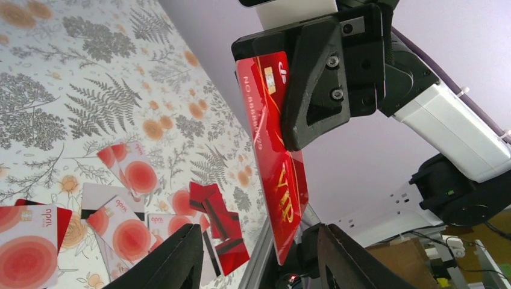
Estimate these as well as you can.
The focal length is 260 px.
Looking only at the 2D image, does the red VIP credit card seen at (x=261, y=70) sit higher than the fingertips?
yes
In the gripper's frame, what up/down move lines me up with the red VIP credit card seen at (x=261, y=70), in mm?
up 54
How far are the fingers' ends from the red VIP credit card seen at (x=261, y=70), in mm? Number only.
64
